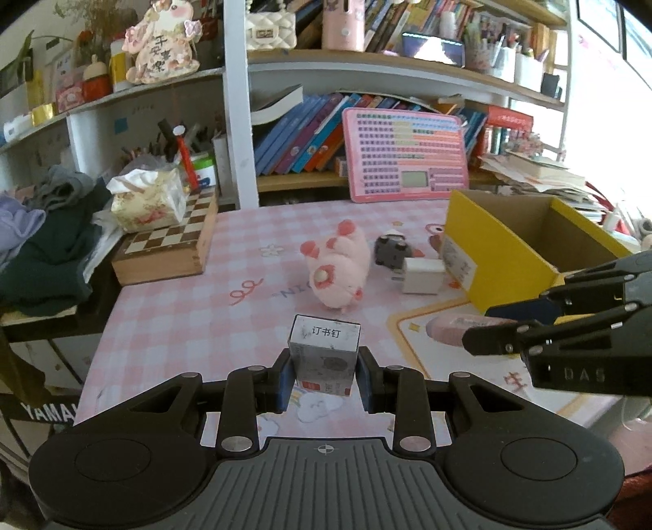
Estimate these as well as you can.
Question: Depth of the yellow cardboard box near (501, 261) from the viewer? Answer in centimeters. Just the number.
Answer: 30.9

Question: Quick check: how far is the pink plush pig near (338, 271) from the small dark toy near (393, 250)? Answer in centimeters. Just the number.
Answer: 12.4

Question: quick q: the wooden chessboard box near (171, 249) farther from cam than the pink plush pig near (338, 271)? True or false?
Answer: true

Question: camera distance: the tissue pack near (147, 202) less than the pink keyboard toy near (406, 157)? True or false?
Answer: true

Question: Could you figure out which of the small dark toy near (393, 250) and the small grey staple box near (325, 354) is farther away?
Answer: small dark toy

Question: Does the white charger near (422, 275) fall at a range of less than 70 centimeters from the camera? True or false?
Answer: true

